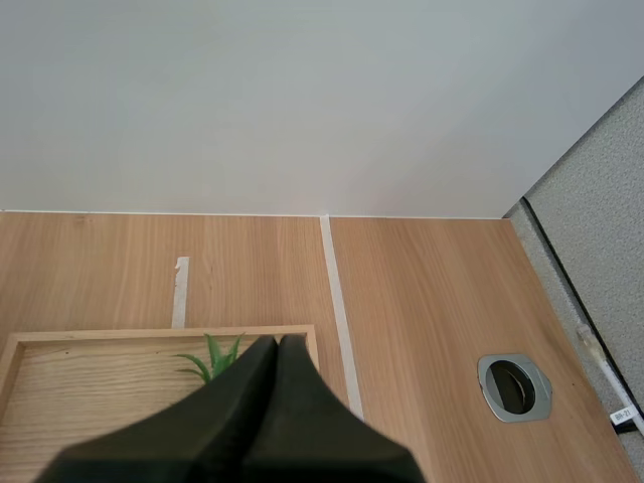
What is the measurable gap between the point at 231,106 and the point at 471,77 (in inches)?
8.25

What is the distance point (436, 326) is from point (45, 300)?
1.301 ft

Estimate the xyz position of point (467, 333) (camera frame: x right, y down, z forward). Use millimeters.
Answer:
(159, 98, 432)

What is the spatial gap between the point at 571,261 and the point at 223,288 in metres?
0.399

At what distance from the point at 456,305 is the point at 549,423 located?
0.482 feet

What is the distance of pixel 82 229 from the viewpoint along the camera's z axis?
0.419m

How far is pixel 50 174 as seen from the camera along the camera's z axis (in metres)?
0.378

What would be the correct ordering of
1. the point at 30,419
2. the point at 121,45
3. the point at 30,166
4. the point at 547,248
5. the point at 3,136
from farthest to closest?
the point at 547,248 > the point at 30,166 > the point at 3,136 > the point at 30,419 > the point at 121,45

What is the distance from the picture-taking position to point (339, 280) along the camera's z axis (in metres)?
0.442

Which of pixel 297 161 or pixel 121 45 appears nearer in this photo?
pixel 121 45

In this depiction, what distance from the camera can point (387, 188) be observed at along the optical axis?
460 mm

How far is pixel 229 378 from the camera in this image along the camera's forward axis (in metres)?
0.083

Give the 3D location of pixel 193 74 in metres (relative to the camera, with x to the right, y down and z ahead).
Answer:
(-0.103, -0.134, 0.305)

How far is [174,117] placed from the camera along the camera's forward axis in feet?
1.108

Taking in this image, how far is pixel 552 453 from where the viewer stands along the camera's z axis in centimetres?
37.4

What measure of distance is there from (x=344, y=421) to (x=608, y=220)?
0.453 m

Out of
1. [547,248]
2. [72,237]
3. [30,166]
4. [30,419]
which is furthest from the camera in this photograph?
[547,248]

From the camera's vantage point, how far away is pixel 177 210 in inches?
17.71

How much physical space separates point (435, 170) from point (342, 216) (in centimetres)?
12.6

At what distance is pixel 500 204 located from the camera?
1.691ft

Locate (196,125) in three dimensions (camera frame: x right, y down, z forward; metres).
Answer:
(-0.115, -0.108, 0.348)
